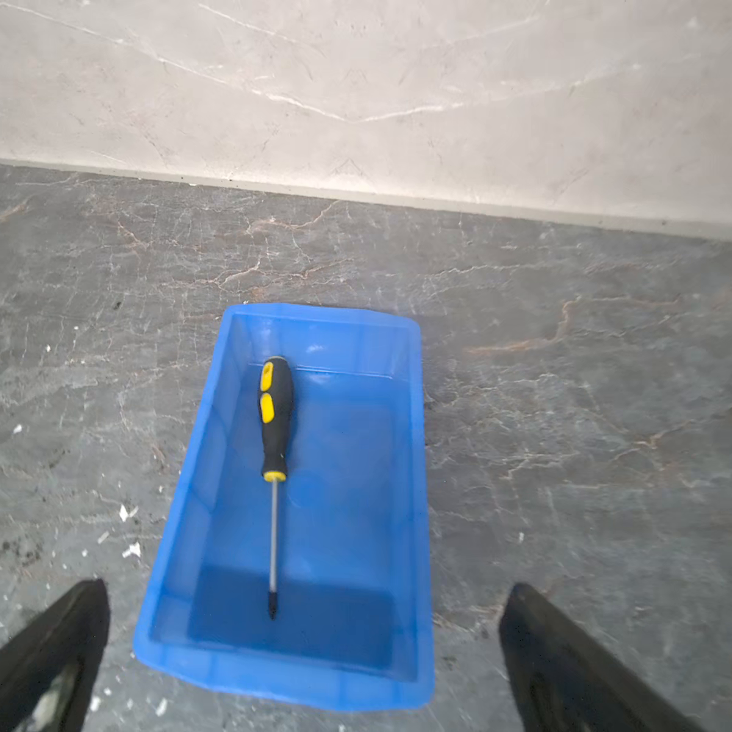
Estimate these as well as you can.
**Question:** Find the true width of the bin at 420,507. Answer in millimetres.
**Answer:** 130mm

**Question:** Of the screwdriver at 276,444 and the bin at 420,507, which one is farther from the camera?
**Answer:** the screwdriver

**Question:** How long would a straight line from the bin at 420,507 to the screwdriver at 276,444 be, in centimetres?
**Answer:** 10.2cm

